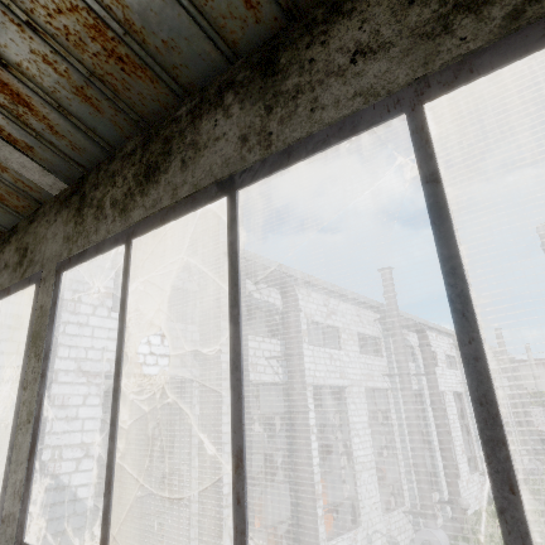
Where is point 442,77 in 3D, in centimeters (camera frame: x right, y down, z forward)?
(47, -55, 116)

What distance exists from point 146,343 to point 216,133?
9.53 m

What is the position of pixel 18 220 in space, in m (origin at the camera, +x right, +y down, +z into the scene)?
(-2.10, -0.43, 3.07)

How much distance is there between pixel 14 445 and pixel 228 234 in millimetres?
1858

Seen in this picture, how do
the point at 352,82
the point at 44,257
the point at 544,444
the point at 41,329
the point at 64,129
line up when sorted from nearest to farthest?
the point at 352,82, the point at 64,129, the point at 41,329, the point at 44,257, the point at 544,444

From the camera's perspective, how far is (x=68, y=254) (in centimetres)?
235

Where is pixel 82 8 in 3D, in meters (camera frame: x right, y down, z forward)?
(-0.83, -1.16, 1.59)

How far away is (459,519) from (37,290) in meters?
25.0

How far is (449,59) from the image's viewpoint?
115cm

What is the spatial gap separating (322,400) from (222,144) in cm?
5066

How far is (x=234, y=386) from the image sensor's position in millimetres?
1369

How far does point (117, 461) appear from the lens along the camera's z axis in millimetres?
1684

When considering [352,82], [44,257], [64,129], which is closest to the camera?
[352,82]

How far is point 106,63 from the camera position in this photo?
1.81m

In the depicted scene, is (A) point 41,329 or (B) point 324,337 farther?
(B) point 324,337

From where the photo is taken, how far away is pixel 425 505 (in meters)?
19.5

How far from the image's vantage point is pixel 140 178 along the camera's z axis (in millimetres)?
2028

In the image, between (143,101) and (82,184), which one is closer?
(143,101)

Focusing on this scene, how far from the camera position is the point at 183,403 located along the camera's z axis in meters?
12.5

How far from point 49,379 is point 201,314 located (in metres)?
8.79

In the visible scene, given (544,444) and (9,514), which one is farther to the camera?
(544,444)

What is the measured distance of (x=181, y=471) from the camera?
2708 centimetres

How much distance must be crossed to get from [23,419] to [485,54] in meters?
2.69
